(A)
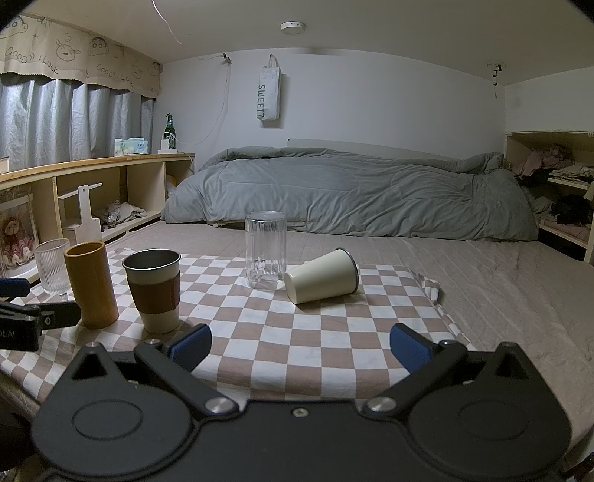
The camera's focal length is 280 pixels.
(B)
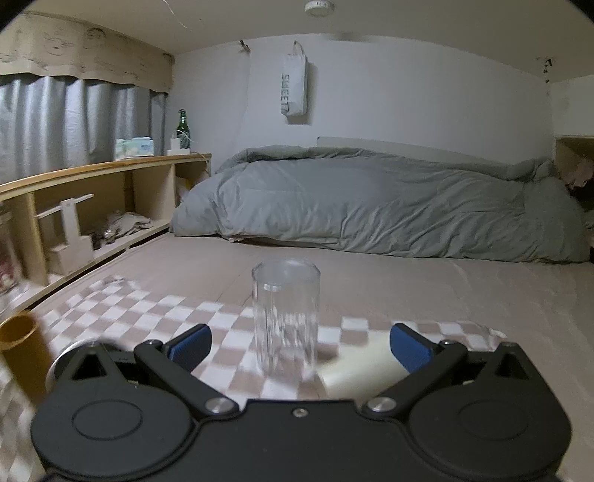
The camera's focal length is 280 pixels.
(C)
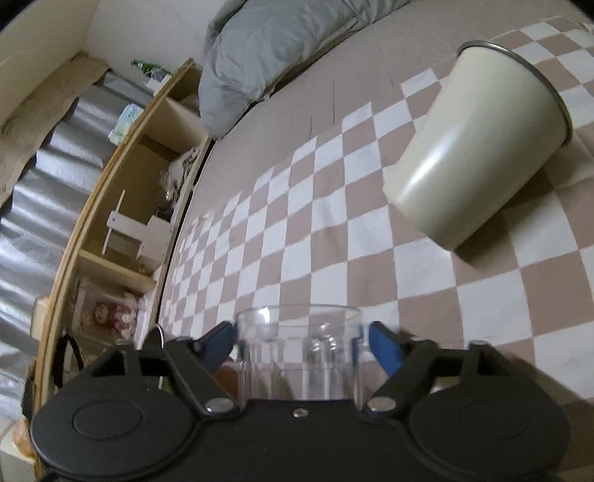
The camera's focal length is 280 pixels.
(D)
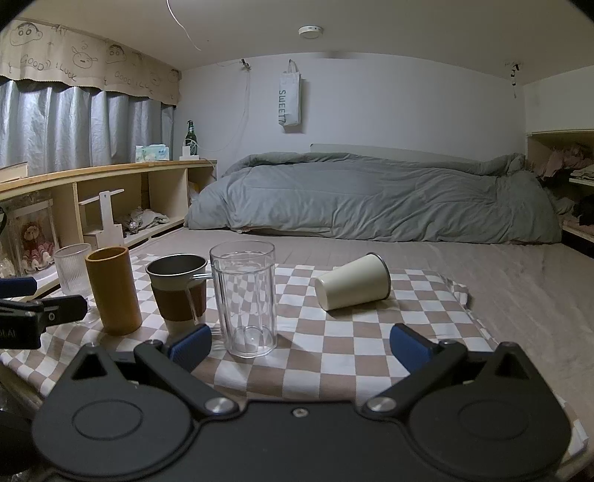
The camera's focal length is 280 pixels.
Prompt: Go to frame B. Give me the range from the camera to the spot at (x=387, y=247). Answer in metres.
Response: 0.95 m.

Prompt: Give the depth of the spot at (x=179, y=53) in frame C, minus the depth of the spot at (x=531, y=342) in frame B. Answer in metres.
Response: 0.53 m.

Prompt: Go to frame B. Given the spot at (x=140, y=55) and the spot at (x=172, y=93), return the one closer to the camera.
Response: The spot at (x=140, y=55).

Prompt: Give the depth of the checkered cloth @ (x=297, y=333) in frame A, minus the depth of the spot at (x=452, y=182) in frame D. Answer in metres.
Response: -0.84 m.

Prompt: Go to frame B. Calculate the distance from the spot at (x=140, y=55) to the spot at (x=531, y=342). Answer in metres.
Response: 1.87 m.

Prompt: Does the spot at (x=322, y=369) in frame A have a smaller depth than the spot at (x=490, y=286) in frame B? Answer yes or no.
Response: Yes.

